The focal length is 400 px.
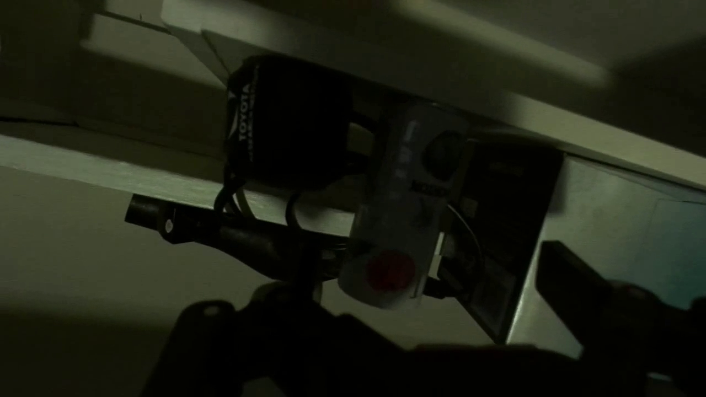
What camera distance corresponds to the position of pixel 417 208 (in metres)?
0.167

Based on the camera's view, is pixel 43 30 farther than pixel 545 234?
Yes

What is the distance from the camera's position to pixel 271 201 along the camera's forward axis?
28.4 cm

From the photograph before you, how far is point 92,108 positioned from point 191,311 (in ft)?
1.482

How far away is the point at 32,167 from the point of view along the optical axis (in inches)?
9.61

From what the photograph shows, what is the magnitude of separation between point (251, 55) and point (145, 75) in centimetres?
37.9

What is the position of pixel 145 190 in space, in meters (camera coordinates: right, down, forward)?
(-0.136, -0.007, 0.263)

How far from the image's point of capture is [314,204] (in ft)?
0.960

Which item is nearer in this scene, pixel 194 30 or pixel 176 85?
pixel 194 30

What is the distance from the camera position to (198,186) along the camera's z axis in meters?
0.269

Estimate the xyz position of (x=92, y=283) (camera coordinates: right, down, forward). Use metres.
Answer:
(-0.338, 0.106, 0.522)

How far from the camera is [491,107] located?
0.542 feet

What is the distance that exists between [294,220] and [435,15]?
393 millimetres

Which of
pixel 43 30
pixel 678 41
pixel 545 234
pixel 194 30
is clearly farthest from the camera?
pixel 678 41

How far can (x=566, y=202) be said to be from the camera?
0.664 ft

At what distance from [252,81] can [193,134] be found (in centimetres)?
37.6

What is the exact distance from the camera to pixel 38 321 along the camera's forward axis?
1.692ft

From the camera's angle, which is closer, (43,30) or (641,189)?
(641,189)

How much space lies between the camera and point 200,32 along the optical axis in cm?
13.8

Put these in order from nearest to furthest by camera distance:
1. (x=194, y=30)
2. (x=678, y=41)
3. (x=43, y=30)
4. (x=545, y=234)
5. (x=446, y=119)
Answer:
(x=194, y=30) → (x=446, y=119) → (x=545, y=234) → (x=43, y=30) → (x=678, y=41)

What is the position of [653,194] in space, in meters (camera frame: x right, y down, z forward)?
(0.154, -0.003, 0.209)

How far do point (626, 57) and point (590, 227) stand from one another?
1.546 ft

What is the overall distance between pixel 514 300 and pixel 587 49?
490 millimetres
